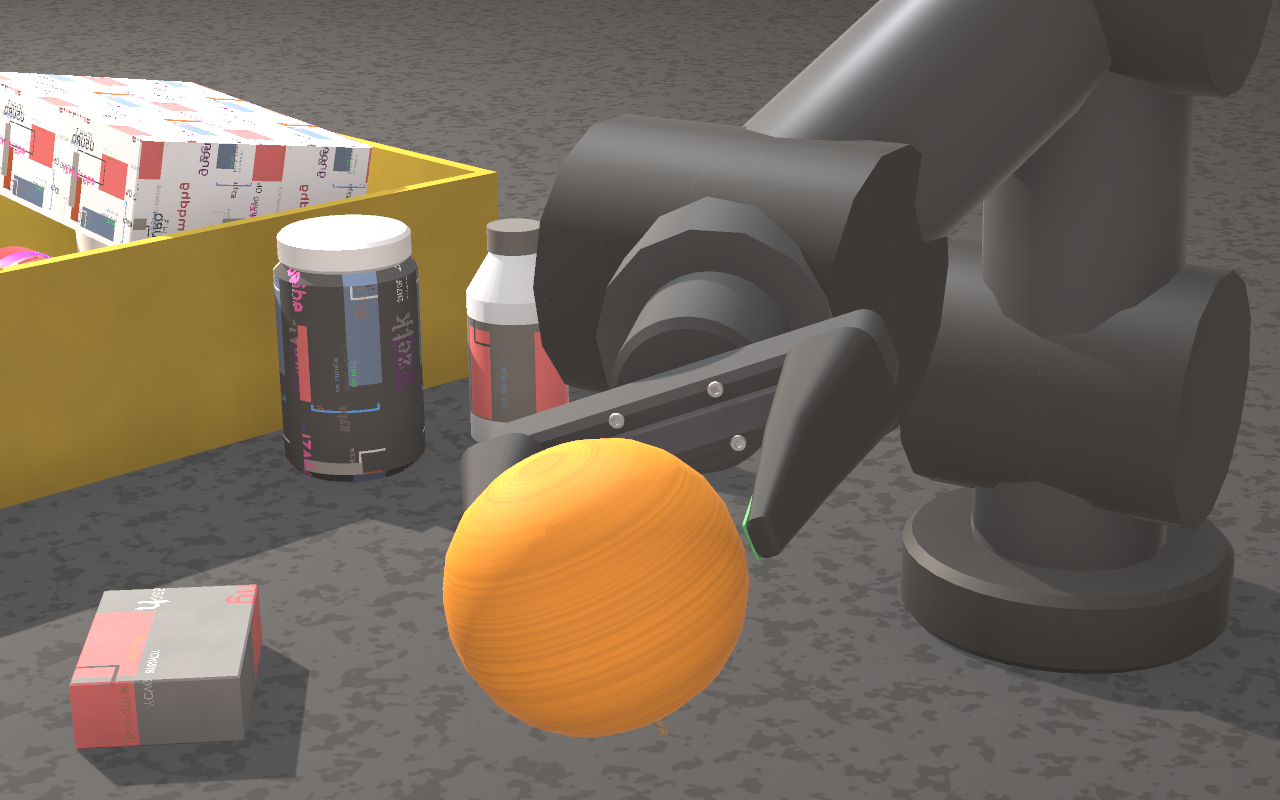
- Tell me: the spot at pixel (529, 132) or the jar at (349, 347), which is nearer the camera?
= jar at (349, 347)
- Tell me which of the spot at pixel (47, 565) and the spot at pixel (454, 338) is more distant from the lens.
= spot at pixel (454, 338)
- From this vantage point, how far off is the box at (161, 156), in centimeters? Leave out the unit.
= 109.6
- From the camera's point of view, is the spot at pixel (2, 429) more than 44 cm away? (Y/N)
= Y
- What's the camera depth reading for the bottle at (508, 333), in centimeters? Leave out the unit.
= 110.4
